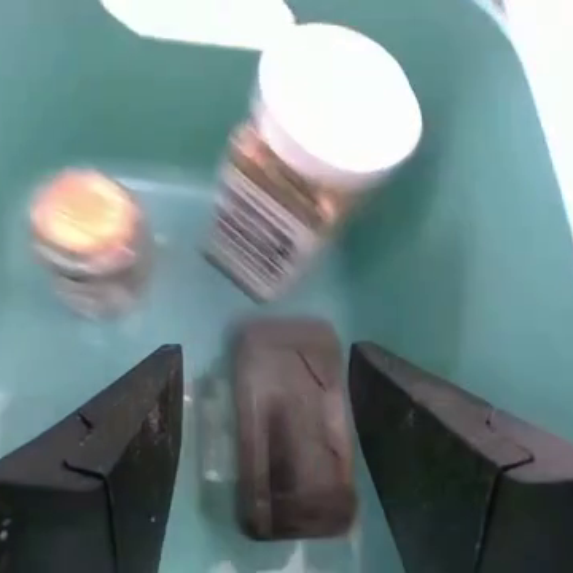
Prompt: How far is the small gold-lidded jar @ (89, 225) from the end of the gripper fingers?
A) 2.2 in B) 3.5 in
Response: B)

Prompt: How far is the small dark rectangular tin @ (287, 420) from the end of the gripper fingers?
A) 2.8 in B) 4.2 in
Response: A)

